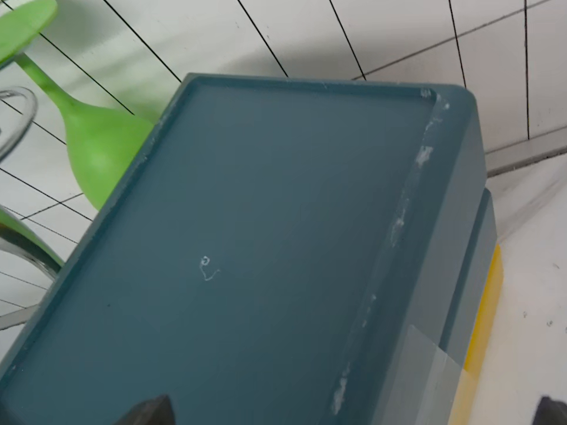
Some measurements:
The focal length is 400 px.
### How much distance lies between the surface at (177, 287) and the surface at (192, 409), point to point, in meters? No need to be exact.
0.05 meters

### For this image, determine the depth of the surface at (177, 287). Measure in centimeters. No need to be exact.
20 centimeters

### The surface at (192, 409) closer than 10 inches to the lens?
yes

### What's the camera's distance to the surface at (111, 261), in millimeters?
225 millimeters

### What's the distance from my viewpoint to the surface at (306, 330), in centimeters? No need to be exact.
15 centimeters

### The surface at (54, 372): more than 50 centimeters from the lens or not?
no

